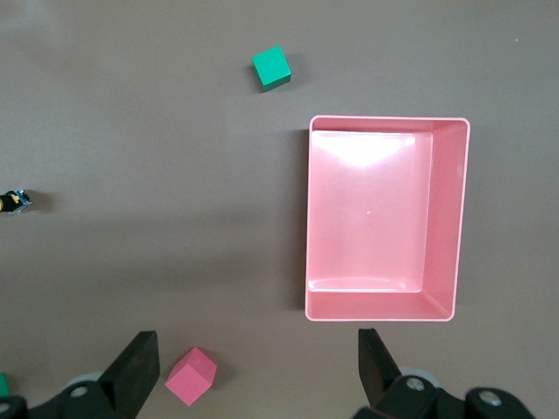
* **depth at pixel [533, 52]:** 58.4 cm.
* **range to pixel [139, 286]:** 64.3 cm.
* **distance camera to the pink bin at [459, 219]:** 52.9 cm.
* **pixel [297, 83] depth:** 59.3 cm.
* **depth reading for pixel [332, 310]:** 57.9 cm.
